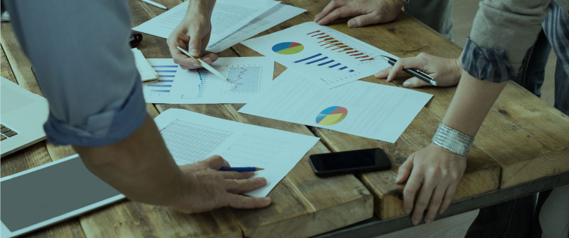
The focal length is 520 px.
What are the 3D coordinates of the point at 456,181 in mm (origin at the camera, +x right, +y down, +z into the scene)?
(315, 115, 947)

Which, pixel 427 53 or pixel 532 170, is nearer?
pixel 532 170

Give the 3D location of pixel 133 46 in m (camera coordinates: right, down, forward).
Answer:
(-0.43, -0.21, 1.48)

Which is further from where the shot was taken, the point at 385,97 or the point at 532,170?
the point at 385,97

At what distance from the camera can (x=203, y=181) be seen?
0.86 metres

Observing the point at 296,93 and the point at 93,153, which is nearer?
the point at 93,153

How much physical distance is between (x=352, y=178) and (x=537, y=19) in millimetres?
428

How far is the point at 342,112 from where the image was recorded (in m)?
1.15

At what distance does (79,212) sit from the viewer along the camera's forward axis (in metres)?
0.87

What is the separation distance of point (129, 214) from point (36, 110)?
44 centimetres

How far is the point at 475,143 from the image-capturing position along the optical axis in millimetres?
1048

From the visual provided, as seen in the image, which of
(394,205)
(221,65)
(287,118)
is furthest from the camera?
(221,65)

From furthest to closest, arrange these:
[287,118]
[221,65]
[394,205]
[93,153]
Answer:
[221,65]
[287,118]
[394,205]
[93,153]

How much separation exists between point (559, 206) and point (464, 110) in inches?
18.4

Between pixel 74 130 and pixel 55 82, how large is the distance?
7 cm

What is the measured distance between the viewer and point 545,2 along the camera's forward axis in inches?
35.8

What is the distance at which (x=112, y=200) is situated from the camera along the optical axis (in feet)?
2.96

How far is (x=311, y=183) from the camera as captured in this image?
0.94 m

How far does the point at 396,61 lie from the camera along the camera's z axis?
1.33 m

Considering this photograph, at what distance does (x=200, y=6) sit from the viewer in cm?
150

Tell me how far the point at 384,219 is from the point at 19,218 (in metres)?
0.63

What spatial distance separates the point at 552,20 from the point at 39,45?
3.87 feet

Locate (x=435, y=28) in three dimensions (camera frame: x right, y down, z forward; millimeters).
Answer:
(659, -397, 2258)
